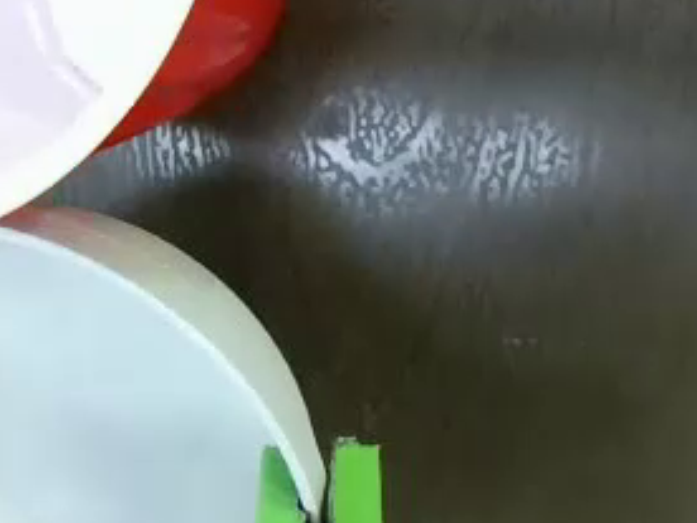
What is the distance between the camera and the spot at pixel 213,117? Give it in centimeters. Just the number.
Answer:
21.5
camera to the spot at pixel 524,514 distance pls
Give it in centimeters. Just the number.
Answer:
21.9
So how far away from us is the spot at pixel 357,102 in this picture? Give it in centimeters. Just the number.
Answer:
20.9
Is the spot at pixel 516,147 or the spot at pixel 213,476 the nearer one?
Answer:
spot at pixel 213,476
